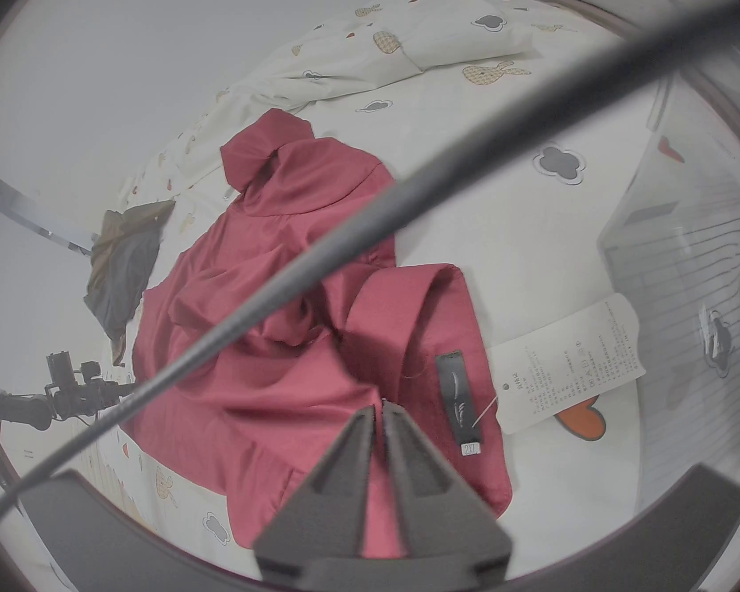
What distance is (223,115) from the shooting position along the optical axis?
368mm

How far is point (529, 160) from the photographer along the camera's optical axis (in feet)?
0.484

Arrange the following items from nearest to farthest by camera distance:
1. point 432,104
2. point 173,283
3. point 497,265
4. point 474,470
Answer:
1. point 474,470
2. point 497,265
3. point 432,104
4. point 173,283

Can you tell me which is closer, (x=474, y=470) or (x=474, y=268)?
(x=474, y=470)

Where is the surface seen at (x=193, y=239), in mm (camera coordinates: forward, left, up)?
(363, 332, 103)

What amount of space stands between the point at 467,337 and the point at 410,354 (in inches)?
1.35

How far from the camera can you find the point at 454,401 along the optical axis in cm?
11.4

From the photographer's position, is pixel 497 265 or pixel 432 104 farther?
pixel 432 104

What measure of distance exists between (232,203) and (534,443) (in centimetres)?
39.5

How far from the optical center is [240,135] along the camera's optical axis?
211mm

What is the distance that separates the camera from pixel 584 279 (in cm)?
11.1

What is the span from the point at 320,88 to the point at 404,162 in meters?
0.252

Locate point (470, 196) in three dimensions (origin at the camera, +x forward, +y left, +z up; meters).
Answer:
(0.161, -0.078, 0.078)

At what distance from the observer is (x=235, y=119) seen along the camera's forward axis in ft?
1.202

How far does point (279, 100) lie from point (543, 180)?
1.460ft

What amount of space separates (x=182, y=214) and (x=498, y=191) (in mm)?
654

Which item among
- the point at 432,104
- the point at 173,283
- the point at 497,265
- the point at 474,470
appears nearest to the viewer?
the point at 474,470

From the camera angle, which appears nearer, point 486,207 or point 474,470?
point 474,470

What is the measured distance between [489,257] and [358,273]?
8.9cm

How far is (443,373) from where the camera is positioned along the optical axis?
0.398 ft

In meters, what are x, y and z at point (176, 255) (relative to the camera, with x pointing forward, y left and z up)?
(0.388, 0.399, 0.080)

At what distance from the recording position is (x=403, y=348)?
0.117 meters

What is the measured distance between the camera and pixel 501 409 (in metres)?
0.110
